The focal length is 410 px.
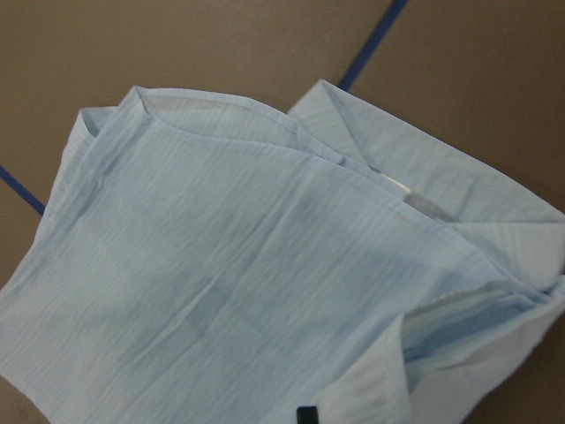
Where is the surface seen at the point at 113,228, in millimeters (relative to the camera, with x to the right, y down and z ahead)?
(-157, 16, 377)

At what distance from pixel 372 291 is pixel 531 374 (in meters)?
0.12

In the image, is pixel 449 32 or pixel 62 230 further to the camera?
pixel 62 230

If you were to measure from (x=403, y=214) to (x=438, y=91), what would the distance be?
9.3 centimetres

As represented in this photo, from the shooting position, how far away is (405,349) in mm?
253

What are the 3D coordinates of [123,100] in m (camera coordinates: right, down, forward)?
(-0.148, -0.102, 0.377)

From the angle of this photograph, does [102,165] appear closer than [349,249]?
No

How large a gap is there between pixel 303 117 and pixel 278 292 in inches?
5.50

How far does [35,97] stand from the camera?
40.8 centimetres

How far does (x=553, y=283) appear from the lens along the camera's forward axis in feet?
0.88

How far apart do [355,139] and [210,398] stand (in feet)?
0.80

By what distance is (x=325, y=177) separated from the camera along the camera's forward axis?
31.8 cm

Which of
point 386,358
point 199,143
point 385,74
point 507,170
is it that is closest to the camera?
point 386,358

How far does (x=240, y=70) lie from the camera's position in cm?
34.2

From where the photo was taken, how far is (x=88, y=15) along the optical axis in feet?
1.29

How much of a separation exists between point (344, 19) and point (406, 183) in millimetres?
136

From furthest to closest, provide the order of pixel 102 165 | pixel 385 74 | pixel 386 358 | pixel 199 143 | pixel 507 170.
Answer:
pixel 102 165, pixel 199 143, pixel 385 74, pixel 507 170, pixel 386 358

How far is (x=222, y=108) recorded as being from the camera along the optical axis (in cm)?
34.4

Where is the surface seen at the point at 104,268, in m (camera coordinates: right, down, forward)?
(-0.166, 0.053, 0.378)

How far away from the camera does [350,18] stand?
316mm

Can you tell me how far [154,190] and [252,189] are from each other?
0.09 metres

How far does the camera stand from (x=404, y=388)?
0.584 feet

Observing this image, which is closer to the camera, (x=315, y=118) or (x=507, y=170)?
(x=507, y=170)
